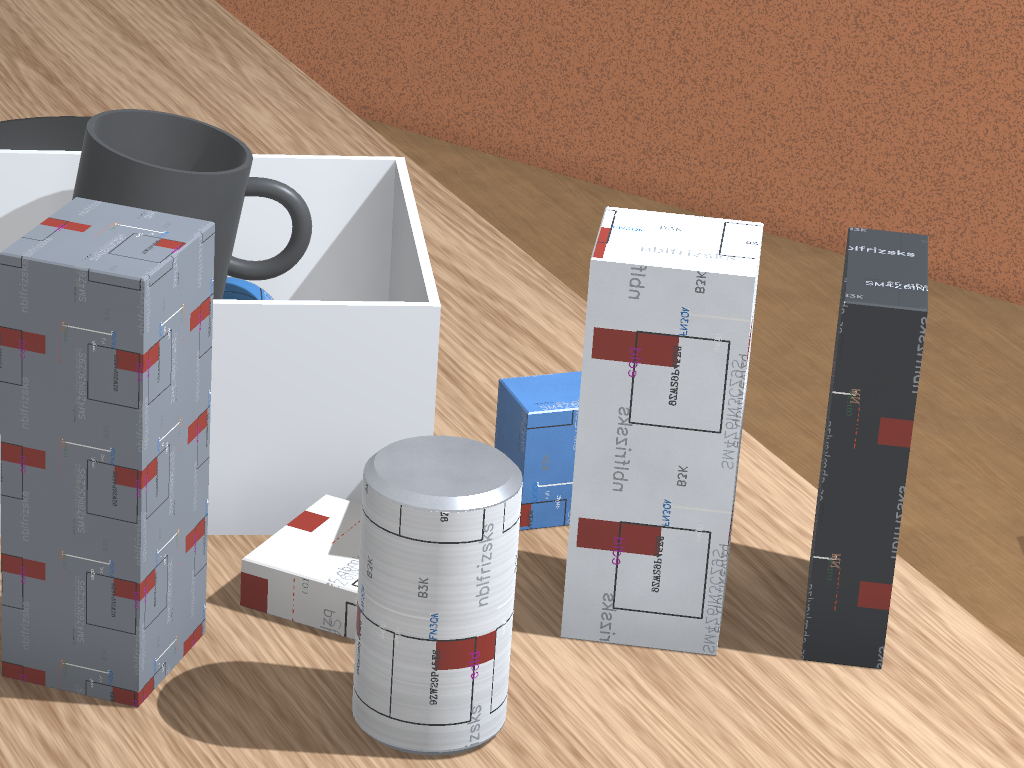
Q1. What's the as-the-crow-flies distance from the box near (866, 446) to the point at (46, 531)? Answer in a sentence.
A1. The Euclidean distance from the box near (866, 446) to the point at (46, 531) measures 36 centimetres.

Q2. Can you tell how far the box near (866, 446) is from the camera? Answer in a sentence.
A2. Measured from the camera, the box near (866, 446) is 133 centimetres away.

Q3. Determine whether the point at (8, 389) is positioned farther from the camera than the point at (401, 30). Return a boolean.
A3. false

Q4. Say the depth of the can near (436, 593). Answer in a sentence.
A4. Seen from the camera, the can near (436, 593) lies at a depth of 125 centimetres.

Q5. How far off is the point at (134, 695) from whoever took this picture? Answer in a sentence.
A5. The point at (134, 695) has a depth from the camera of 130 centimetres.

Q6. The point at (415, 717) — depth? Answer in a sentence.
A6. Along the camera's viewing axis, the point at (415, 717) is 127 centimetres out.

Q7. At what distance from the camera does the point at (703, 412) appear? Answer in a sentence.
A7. The estimated depth of the point at (703, 412) from the camera is 133 centimetres.

